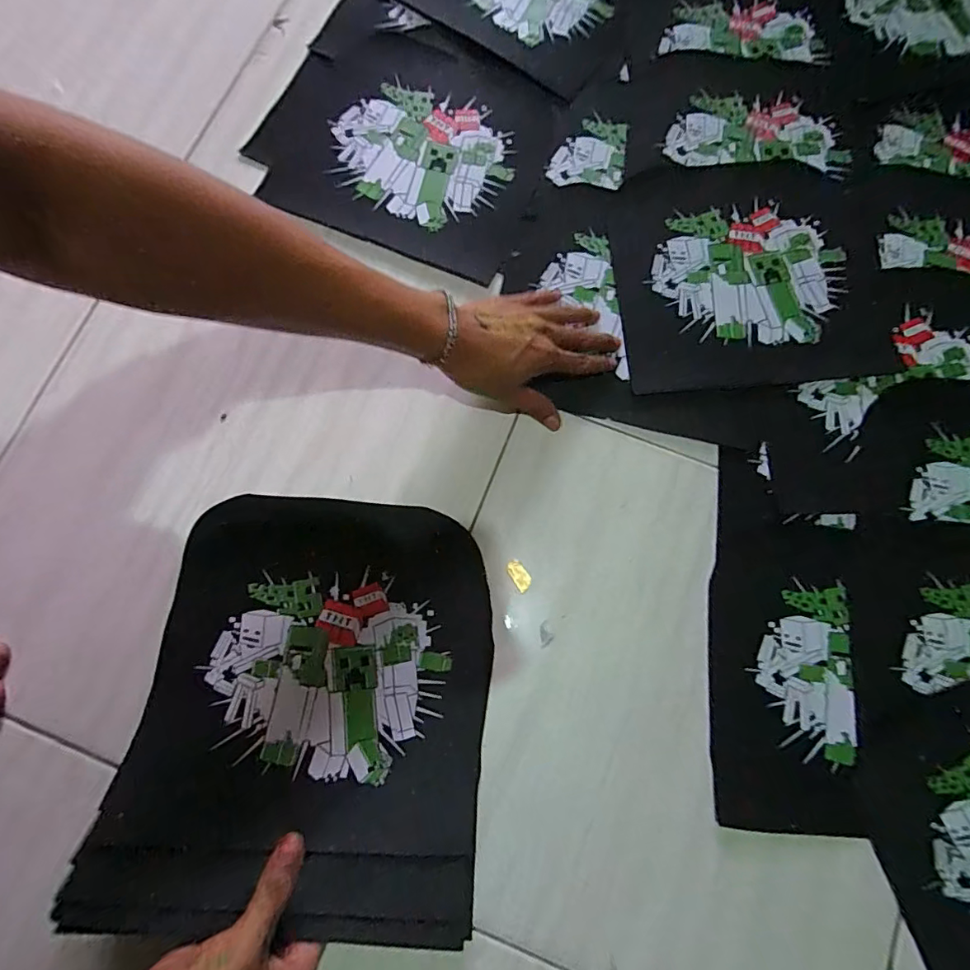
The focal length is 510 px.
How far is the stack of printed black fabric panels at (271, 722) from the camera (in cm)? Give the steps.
Edge pixels: (288, 497), (288, 938)
Real span: about 32.2 cm
Apparent span = 938 - 497 = 441 px
Distance = focal length * real span / apparent span = 510 * 32.2 / 441 = 37.2 cm
